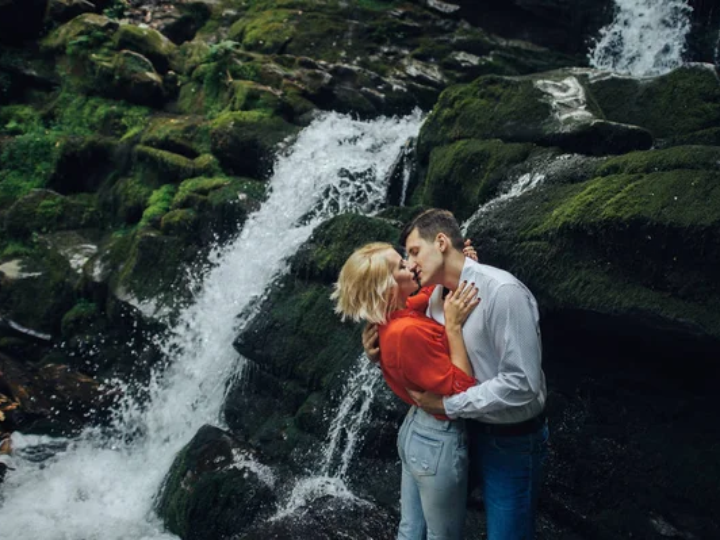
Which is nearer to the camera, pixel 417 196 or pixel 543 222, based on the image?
pixel 543 222

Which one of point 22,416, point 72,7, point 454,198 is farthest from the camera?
point 72,7

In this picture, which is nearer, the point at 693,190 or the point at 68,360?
the point at 693,190

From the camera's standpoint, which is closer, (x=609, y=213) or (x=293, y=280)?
(x=609, y=213)

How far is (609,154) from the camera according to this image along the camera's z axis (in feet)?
22.1

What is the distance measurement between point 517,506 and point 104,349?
7.85 meters

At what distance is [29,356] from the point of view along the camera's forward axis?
1064cm

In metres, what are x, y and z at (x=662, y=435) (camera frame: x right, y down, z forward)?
(2.07, 1.13, 4.96)

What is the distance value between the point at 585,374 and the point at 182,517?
149 inches

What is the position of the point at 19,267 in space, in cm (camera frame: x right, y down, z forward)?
(-542, -4, 1174)

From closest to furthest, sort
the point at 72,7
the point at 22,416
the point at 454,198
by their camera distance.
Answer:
the point at 454,198, the point at 22,416, the point at 72,7

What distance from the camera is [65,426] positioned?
913 cm

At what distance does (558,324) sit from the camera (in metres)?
5.26

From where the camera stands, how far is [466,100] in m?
8.12

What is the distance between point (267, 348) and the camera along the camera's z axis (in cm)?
740

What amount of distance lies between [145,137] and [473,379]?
10.6m

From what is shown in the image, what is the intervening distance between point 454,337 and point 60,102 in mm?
14268

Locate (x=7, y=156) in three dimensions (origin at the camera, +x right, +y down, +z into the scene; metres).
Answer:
(-6.65, -2.14, 13.90)

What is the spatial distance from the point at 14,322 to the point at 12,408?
88.9 inches

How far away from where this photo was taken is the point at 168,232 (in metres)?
10.6

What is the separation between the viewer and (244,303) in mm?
9180

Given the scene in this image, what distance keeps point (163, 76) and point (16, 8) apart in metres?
4.47

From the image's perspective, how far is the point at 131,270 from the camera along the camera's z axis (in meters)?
10.2
